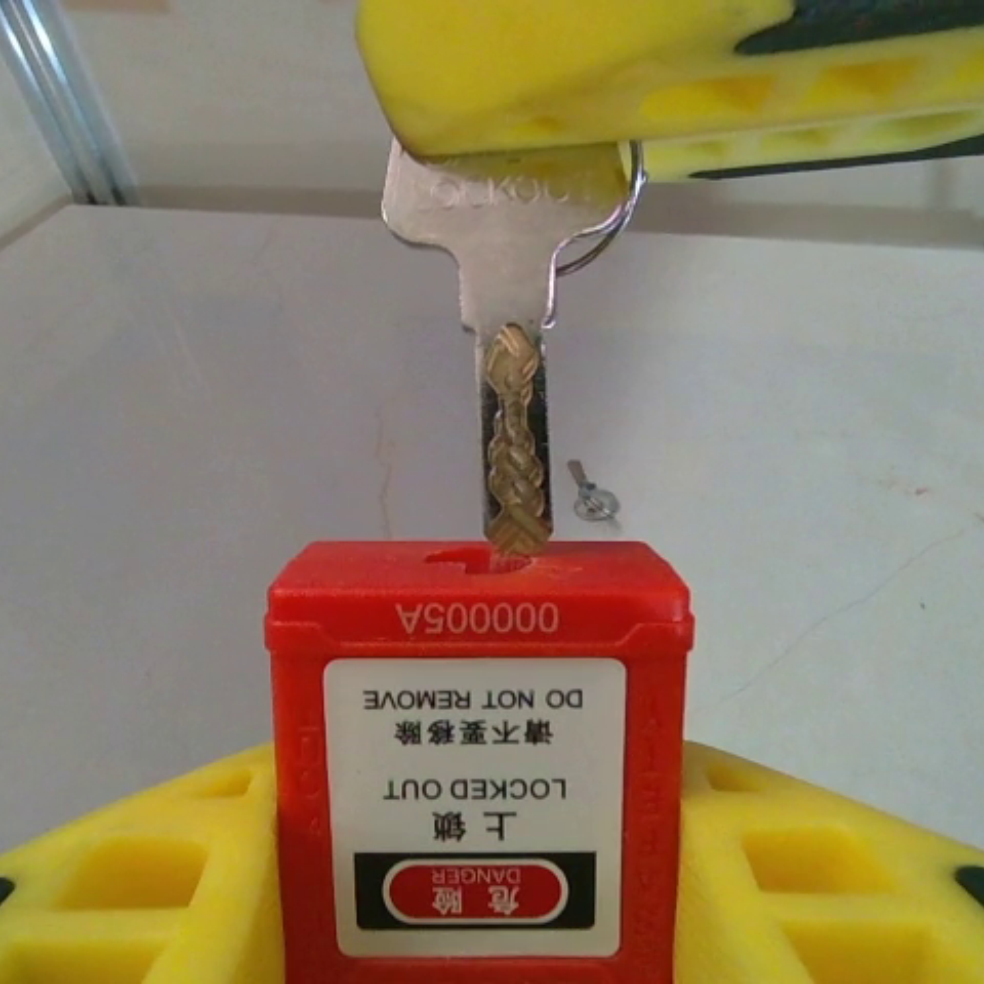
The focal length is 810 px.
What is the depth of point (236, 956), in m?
0.058
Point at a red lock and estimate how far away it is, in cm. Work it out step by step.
Pixel: (478, 712)
Edges: (277, 763), (679, 763)
Span in pixels = 679 - 277 = 402 px
True span ~ 3.6 cm
Distance = focal length * true span / span in pixels = 810 * 3.6 / 402 = 7.3 cm
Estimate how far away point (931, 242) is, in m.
0.474
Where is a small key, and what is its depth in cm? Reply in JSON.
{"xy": [497, 210], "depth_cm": 8.0}
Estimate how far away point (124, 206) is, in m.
0.662
